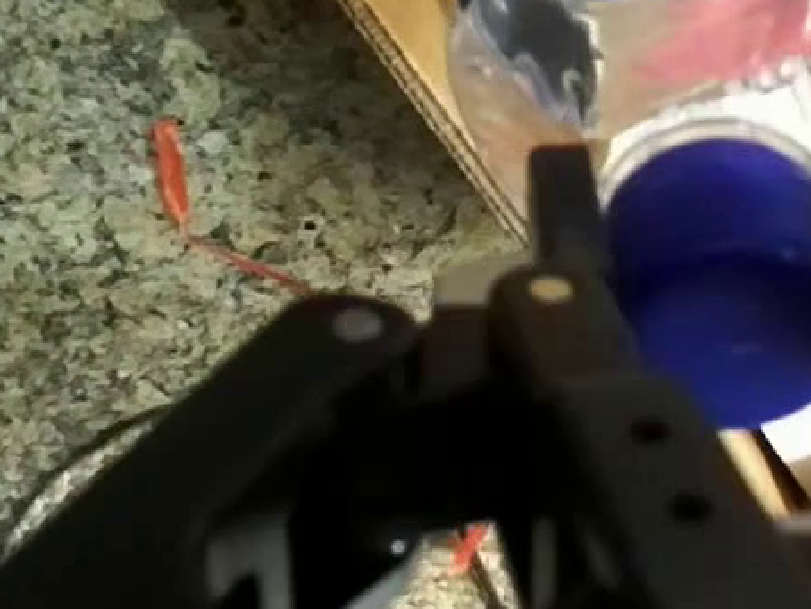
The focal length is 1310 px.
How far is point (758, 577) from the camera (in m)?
0.081
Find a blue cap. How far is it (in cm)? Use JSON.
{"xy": [733, 266], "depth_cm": 14.6}
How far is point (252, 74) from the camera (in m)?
0.442
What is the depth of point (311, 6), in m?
0.428
